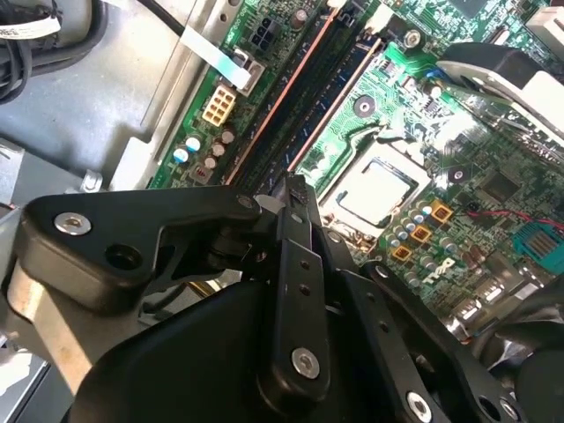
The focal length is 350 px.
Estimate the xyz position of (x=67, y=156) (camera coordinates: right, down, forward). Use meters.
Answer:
(-0.134, -0.034, 0.217)

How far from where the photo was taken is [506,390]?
0.084 m

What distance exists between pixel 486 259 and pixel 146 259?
24.8 centimetres

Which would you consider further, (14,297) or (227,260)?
(227,260)

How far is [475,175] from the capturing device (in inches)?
8.42

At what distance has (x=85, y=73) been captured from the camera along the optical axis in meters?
0.194

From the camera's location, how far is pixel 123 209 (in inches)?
3.19

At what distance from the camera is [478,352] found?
0.211 meters

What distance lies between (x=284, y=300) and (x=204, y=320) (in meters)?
0.017

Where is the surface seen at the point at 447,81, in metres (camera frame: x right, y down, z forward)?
(0.080, -0.063, 0.167)

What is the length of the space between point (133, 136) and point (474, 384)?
0.678 feet

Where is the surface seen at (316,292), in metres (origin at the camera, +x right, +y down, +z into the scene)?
(0.009, 0.020, 0.084)

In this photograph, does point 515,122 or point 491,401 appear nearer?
point 491,401

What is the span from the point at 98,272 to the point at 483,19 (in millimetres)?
202

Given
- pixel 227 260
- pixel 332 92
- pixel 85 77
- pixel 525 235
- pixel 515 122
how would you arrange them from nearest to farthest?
pixel 227 260, pixel 515 122, pixel 332 92, pixel 85 77, pixel 525 235

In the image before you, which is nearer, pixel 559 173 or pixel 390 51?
pixel 390 51

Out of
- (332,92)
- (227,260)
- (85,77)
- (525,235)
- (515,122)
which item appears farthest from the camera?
(525,235)

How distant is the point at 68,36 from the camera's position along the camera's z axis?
0.591 ft

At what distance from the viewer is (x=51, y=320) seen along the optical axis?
0.212ft

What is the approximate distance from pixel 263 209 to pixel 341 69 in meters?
0.087

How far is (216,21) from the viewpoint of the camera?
0.177 m

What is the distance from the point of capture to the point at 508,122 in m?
0.149

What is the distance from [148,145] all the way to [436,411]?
0.193 metres
